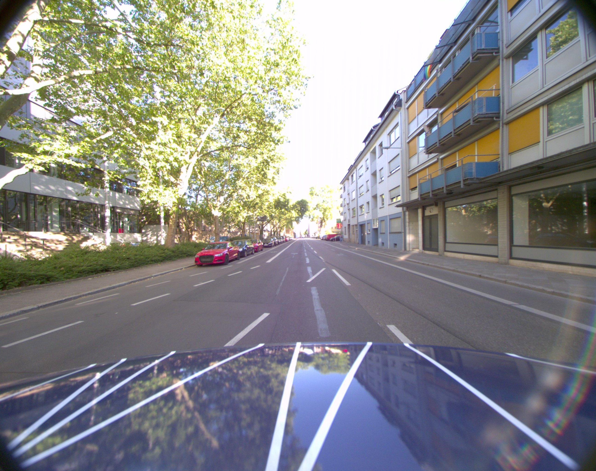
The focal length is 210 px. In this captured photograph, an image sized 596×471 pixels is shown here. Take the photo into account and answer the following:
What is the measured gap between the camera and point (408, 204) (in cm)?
1527

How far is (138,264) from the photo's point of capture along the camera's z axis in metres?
11.1

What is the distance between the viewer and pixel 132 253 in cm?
1167

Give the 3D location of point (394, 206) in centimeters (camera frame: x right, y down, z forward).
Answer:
(886, -288, 1943)

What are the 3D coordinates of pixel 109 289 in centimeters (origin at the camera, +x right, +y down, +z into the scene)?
(-667, 182, 736)

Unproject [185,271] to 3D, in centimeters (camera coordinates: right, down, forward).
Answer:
(-620, 185, 1138)

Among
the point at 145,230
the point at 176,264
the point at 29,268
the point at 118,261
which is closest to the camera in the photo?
the point at 29,268

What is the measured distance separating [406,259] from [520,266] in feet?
17.9

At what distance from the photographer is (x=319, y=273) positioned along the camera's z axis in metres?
9.37

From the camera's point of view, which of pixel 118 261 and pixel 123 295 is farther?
pixel 118 261

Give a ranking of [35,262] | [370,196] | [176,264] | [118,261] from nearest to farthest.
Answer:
[35,262], [118,261], [176,264], [370,196]

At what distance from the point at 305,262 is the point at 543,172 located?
10426 millimetres

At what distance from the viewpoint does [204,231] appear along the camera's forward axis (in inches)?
2024

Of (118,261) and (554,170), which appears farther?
(118,261)

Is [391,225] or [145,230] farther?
[145,230]

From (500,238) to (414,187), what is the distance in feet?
26.8

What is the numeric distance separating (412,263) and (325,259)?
5290mm

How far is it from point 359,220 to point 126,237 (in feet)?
102

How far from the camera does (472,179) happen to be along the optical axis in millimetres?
9061

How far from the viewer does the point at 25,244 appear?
11.4 meters

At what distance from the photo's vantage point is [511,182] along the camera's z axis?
861 cm

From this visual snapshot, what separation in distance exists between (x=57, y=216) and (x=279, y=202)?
23483mm

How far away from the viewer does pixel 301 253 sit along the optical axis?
19362 millimetres
